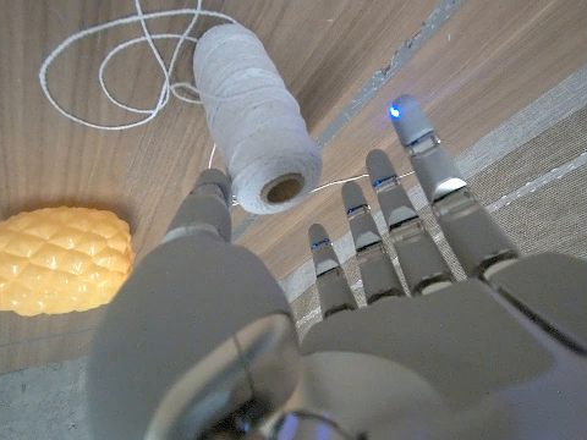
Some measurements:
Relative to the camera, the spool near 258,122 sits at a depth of thirteen centimetres.
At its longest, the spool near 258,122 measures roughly eleven centimetres.
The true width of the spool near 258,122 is five centimetres.
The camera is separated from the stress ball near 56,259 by twenty-one centimetres.
